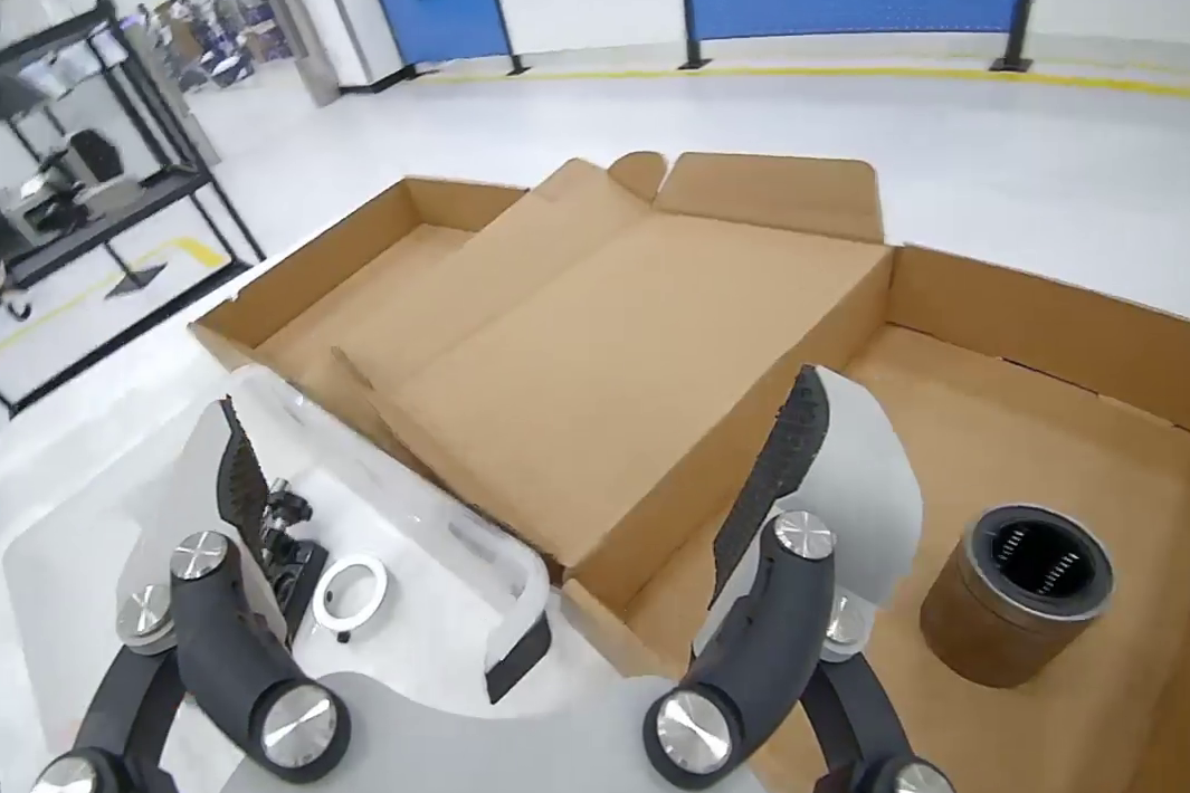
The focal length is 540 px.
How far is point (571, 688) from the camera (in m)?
0.272
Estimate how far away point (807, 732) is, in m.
0.232
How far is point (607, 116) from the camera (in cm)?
256.5
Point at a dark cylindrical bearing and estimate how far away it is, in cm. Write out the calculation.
Location: (1022, 622)
Opposite edges: (961, 542), (1065, 646)
Span in pixels = √((1065 − 961)² + (646 − 542)²) = 147 px
Physical span ≈ 5.1 cm
Depth = focal length × physical span / span in pixels = 540 × 5.1 / 147 = 18.7 cm
